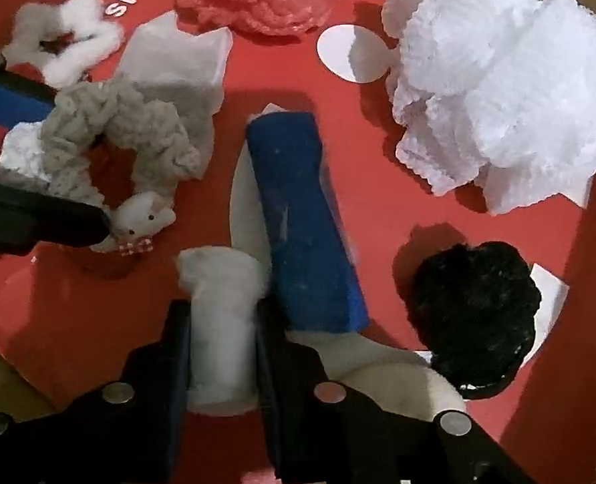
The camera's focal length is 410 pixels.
Prompt: How far into the scene is the surface at (384,364), counting from the camera?
Response: 11.8 cm

Prompt: How far away from the viewer does the surface at (456,446) sit?
Response: 6.8 cm

Prompt: Tell me how far into the scene the surface at (467,179) sits, measured from the camera.
Response: 12.8 cm

Prompt: What is the distance between the camera and the surface at (523,67)?
Response: 9.4 cm

Prompt: distance from camera to the surface at (58,135)?
Response: 10.2 cm

